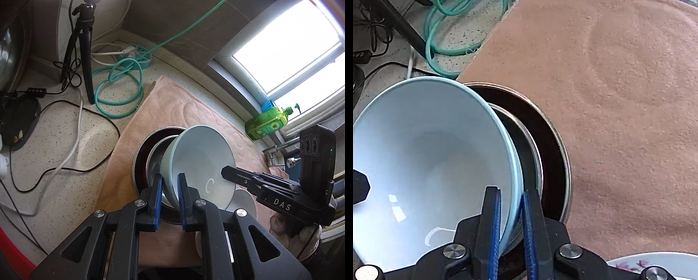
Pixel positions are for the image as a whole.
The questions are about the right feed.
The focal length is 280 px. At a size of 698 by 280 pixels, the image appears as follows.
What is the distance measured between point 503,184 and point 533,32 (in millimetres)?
193

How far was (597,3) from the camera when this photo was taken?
0.872ft

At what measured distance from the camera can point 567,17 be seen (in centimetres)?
27.0

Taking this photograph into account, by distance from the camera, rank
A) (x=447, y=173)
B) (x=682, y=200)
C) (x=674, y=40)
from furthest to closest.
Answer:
(x=674, y=40)
(x=682, y=200)
(x=447, y=173)

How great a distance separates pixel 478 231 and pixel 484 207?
0.046 feet

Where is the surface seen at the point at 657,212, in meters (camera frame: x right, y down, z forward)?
(0.102, 0.056, 0.195)

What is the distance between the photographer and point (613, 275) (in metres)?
0.076

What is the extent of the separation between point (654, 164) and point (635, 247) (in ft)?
0.218

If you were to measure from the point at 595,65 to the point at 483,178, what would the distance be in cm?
16.0

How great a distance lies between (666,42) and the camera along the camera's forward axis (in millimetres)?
232

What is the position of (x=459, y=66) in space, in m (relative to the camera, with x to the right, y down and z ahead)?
(-0.082, -0.093, 0.339)

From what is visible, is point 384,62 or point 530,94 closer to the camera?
point 530,94

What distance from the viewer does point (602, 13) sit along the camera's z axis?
0.261 metres

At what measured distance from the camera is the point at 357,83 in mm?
385

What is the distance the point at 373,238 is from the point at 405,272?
86 mm

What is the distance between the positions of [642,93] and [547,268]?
0.193m

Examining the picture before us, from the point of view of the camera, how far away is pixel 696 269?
0.153 meters

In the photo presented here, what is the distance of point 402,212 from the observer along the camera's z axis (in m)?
0.158

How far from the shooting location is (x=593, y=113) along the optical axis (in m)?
0.235

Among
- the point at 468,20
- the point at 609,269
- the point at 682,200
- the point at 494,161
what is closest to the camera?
the point at 609,269

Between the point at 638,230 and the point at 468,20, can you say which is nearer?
the point at 638,230

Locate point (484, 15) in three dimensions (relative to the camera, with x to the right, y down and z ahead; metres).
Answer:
(-0.054, -0.170, 0.354)

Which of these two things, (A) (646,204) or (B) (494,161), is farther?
(A) (646,204)
